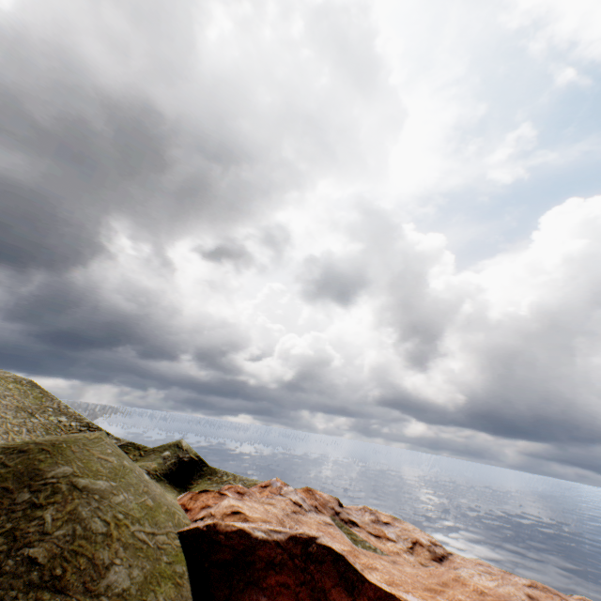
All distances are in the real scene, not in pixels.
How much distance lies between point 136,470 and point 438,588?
28.5m

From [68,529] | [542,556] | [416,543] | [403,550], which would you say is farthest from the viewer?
[542,556]

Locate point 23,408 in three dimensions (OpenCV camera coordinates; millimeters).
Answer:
(-37774, 14637, 40906)

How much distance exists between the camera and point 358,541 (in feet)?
109

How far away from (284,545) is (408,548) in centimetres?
2535

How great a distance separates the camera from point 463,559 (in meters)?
39.2

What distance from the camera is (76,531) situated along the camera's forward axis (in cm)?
1554

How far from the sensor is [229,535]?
20281 millimetres

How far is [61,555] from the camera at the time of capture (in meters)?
14.5

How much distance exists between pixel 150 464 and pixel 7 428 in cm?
1733

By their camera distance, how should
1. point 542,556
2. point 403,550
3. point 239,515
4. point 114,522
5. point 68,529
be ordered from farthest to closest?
point 542,556
point 403,550
point 239,515
point 114,522
point 68,529

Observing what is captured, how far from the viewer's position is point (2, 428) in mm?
35219

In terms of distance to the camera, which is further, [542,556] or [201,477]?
[542,556]

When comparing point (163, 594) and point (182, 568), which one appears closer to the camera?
point (163, 594)

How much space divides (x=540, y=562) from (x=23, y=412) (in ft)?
362

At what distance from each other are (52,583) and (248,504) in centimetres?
1524

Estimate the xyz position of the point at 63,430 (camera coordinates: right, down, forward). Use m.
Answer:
(-32.84, 18.02, 41.62)

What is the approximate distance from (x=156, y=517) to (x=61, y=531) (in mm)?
5927

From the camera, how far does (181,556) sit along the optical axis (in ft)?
61.9

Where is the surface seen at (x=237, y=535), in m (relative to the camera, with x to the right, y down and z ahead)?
(-4.30, 15.96, 20.39)

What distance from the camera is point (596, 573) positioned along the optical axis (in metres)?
71.3

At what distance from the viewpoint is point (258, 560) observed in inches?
783

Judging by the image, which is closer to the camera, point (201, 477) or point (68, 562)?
point (68, 562)
